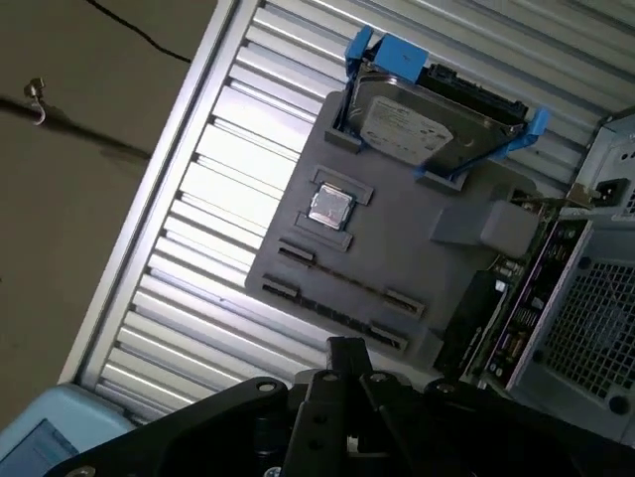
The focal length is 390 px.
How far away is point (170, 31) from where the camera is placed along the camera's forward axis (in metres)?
1.13

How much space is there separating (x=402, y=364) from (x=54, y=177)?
120.9 cm

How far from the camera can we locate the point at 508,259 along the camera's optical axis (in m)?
0.31

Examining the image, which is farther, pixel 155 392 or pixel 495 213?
pixel 155 392

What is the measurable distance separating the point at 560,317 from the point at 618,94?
0.23m

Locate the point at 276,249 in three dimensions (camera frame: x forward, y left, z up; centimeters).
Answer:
(34.9, 3.7, -0.6)

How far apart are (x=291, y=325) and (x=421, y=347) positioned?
126mm

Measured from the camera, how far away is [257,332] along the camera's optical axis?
0.38 m

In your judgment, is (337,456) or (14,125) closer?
(337,456)

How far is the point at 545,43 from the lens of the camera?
0.37 metres

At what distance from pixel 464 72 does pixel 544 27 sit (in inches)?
3.38

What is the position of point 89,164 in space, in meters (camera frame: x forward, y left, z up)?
(1.154, 0.679, 0.233)

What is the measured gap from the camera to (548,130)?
0.37 m

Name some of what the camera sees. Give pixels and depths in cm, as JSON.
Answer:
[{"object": "ram", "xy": [336, 314], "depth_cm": 37.3}, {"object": "small square silver processor chip", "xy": [329, 208], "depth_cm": 35.8}, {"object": "flat grey plastic fixture plate", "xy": [397, 243], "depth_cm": 37.0}]

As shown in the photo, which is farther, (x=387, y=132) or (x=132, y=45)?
(x=132, y=45)

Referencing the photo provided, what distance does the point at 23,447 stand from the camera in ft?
1.16

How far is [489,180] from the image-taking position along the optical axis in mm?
369

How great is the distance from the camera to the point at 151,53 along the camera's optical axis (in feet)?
3.74
